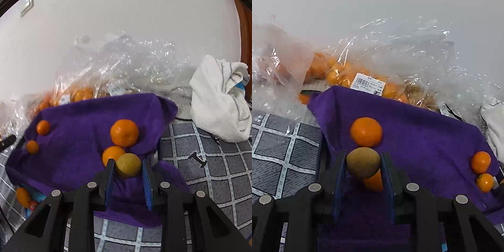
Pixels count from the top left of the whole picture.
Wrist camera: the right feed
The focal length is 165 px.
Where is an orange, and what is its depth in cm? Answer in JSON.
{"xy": [366, 131], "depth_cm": 19.7}
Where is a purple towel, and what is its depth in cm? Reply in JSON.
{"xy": [424, 137], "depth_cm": 27.1}
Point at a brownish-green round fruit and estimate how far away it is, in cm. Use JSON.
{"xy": [363, 162], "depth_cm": 10.8}
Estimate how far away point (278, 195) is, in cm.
12.7
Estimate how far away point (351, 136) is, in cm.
20.8
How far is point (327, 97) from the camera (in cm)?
21.3
